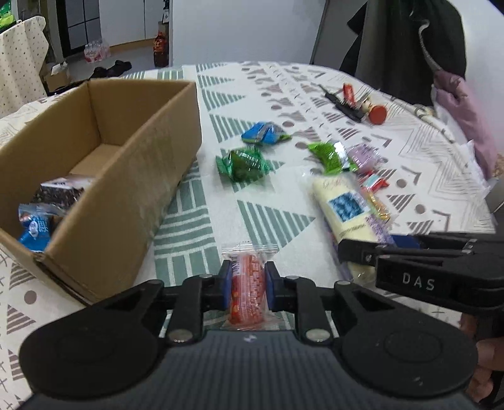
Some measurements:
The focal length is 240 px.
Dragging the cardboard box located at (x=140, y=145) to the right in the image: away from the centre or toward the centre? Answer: Toward the centre.
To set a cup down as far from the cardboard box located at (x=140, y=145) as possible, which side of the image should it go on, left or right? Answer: Right.
